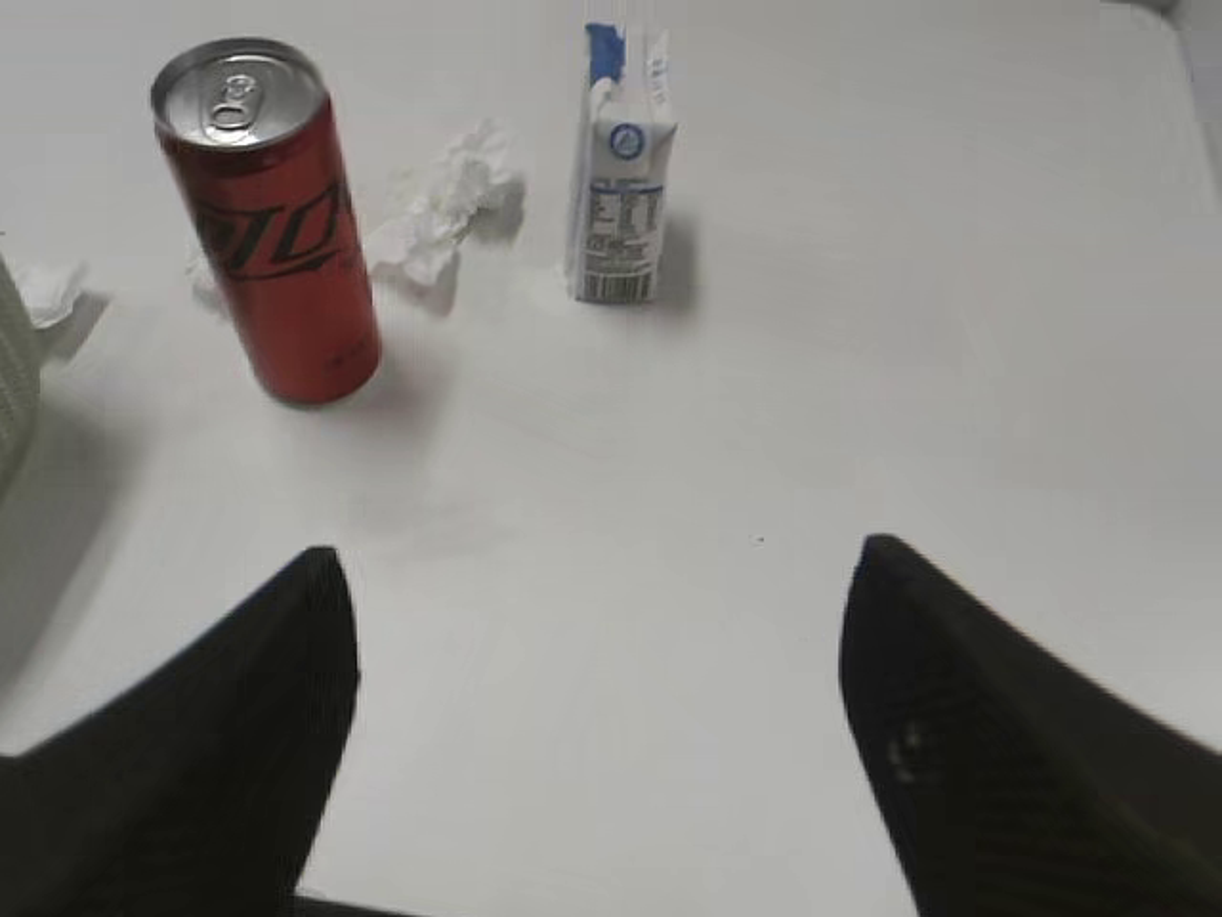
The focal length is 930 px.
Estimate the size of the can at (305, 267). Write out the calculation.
Actual size ~ 14.2 cm
Edge pixels: (213, 42), (355, 389)
Size in the image = sqrt((355 - 213)**2 + (389 - 42)**2) = 375 px
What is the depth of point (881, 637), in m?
0.108
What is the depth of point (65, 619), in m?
0.339
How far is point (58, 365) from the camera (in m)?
0.399
